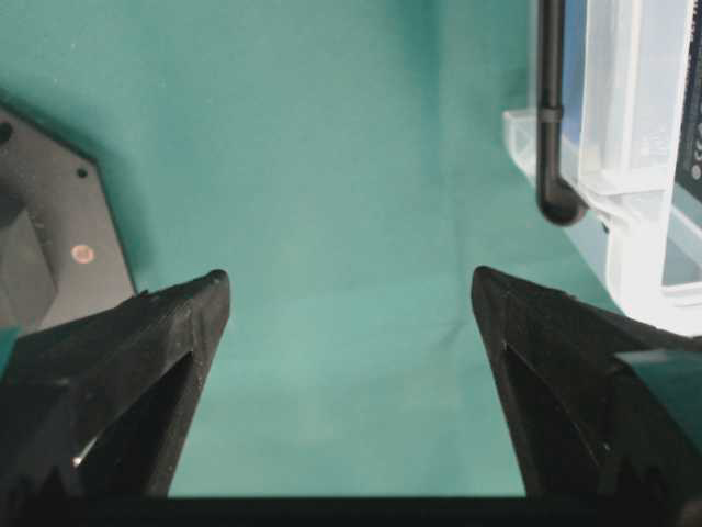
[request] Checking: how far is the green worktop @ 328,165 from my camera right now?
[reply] Approximately 0.375 metres
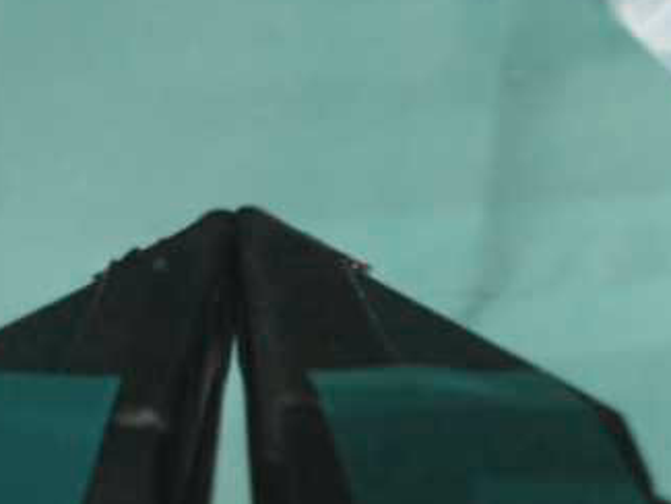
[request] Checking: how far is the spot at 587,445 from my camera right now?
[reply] Approximately 0.100 metres
